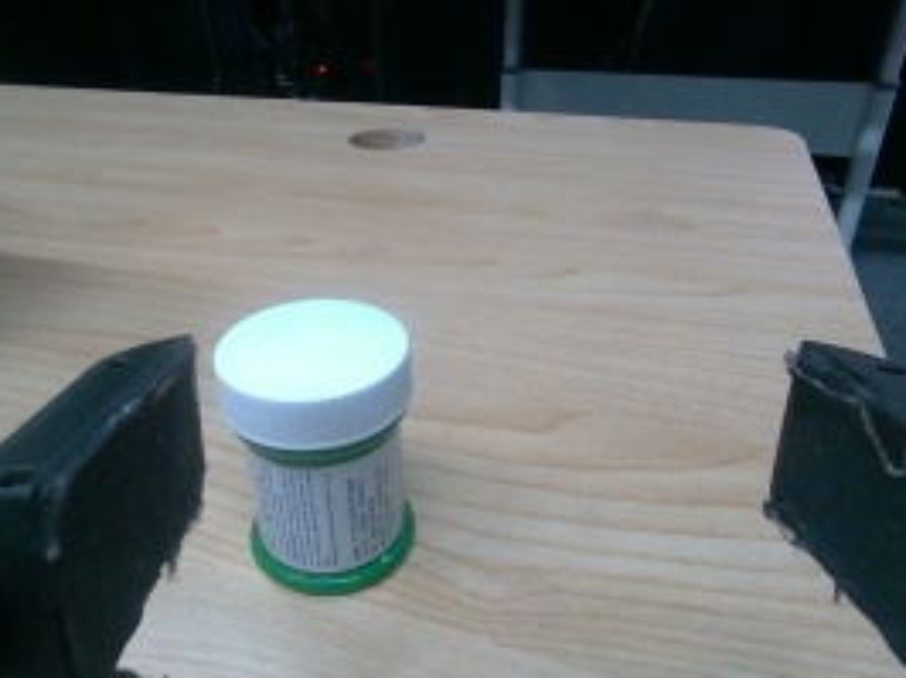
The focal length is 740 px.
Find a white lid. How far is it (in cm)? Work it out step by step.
Position in the image: (311, 356)
Edges: (219, 374), (410, 374)
Apparent span = 410 - 219 = 191 px
Actual span ~ 3.8 cm
Depth = focal length * actual span / apparent span = 740 * 3.8 / 191 = 14.7 cm
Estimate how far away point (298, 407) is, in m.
0.139
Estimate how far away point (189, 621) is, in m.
0.160
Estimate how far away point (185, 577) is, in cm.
17.1
